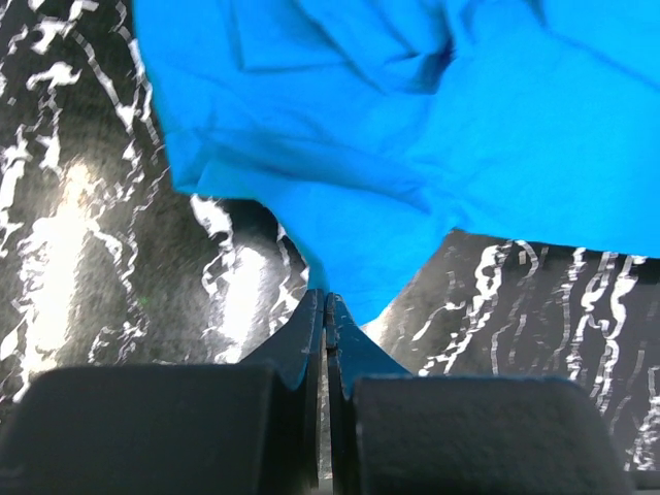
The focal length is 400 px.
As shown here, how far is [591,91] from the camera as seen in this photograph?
0.322 metres

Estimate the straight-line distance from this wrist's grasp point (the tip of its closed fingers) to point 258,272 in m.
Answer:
0.115

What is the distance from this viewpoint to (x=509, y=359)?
0.348 metres

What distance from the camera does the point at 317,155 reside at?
0.246 metres

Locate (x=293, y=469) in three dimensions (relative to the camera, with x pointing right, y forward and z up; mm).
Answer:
(-6, 61, -33)

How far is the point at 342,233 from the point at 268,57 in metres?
0.107

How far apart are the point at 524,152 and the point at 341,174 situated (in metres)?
0.156

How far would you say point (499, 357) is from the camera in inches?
13.53

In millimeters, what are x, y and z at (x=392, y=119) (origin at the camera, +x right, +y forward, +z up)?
(39, 260, 86)

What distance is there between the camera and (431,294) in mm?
306

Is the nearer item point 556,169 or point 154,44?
point 154,44

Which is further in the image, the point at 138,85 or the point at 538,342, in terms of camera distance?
the point at 538,342

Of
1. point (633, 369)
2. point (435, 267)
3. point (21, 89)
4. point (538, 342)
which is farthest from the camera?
point (633, 369)

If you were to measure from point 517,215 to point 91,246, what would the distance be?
29.5 centimetres

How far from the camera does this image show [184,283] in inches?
9.47

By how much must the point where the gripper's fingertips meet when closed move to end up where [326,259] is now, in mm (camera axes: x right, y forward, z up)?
(-1, 87, 15)

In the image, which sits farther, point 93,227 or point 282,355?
point 93,227

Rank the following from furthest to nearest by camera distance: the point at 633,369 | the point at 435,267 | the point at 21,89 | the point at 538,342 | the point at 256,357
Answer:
the point at 633,369, the point at 538,342, the point at 435,267, the point at 21,89, the point at 256,357

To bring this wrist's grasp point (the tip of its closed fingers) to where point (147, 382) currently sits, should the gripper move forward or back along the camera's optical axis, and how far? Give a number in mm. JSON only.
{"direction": "back", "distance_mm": 115}

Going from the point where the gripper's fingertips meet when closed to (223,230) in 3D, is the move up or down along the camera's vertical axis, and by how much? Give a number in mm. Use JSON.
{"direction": "up", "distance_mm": 32}

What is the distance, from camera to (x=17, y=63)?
194 mm

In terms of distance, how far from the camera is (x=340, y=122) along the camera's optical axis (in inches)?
9.83

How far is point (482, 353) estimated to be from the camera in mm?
336

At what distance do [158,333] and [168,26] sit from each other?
17.1cm

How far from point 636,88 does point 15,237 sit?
0.461 metres

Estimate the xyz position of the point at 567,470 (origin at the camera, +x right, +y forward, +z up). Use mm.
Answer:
(18, 30, -16)

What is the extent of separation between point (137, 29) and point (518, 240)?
0.299 m
